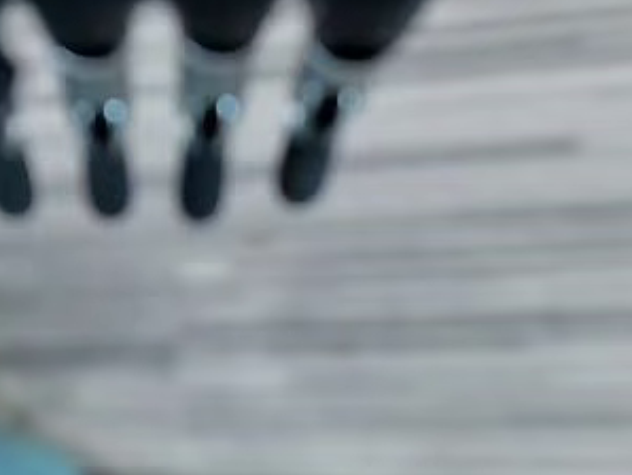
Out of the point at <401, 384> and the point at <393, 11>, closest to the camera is the point at <393, 11>.
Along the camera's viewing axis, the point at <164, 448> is fifty-five centimetres out.
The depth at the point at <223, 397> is fifty-seven centimetres.
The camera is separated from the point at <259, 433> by fifty-five centimetres.
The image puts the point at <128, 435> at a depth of fifty-six centimetres.
